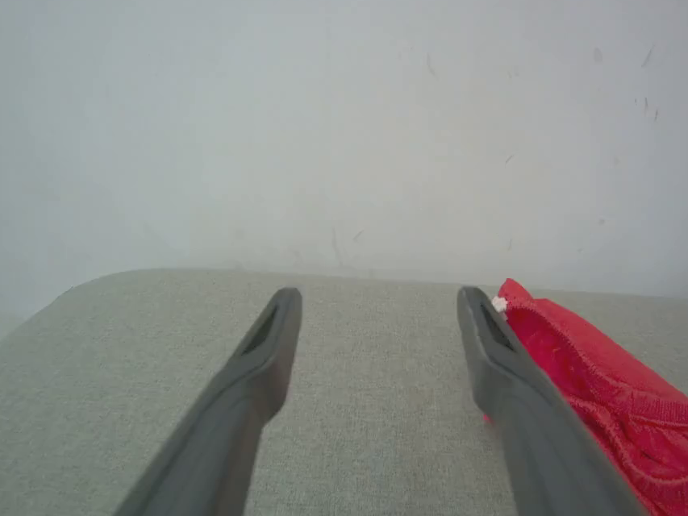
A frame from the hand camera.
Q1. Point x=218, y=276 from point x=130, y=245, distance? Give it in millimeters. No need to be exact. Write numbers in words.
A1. two hundred fifty-six millimetres

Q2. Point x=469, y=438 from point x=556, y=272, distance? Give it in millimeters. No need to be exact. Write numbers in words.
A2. four hundred twenty-three millimetres

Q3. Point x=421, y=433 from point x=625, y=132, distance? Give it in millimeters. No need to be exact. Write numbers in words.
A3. four hundred seventy-one millimetres

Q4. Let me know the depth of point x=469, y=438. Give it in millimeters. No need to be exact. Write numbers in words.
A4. two hundred fifty-two millimetres

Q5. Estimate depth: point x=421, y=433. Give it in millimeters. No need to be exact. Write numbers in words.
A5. two hundred fifty-eight millimetres

